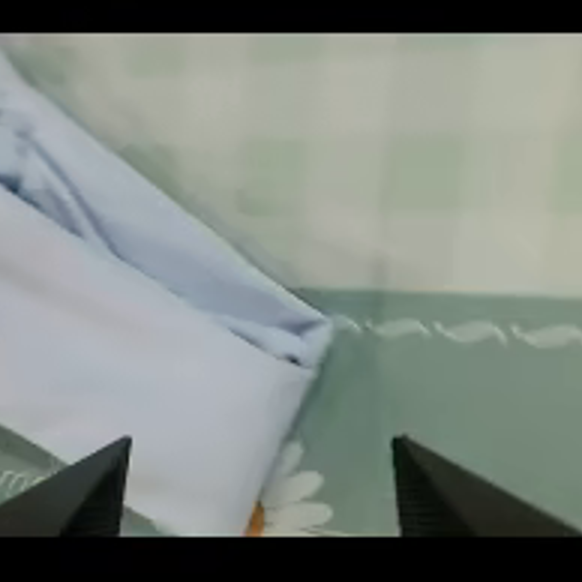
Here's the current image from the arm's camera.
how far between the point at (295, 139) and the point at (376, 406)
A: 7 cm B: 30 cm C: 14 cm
C: 14 cm
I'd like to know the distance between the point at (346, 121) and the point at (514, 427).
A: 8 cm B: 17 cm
B: 17 cm
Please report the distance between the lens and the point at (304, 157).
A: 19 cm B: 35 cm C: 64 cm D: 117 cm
B: 35 cm
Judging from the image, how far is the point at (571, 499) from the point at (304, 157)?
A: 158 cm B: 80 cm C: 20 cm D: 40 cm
C: 20 cm
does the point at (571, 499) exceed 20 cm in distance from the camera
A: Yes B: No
A: Yes
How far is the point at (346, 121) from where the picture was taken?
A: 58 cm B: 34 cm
B: 34 cm
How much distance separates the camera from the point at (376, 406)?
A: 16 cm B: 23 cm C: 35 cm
C: 35 cm
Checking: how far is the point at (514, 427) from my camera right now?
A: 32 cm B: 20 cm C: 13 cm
A: 32 cm
